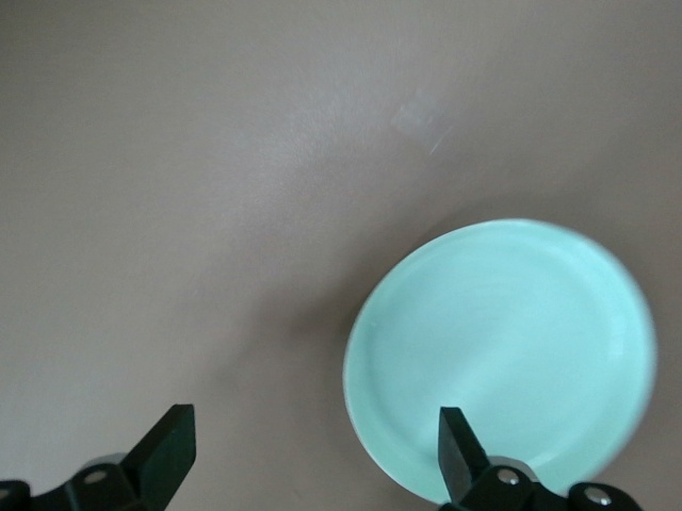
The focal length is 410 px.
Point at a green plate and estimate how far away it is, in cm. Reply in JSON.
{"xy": [509, 322], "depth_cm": 24.4}
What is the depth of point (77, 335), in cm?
24.6
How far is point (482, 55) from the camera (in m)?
0.22
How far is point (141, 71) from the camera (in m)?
0.22
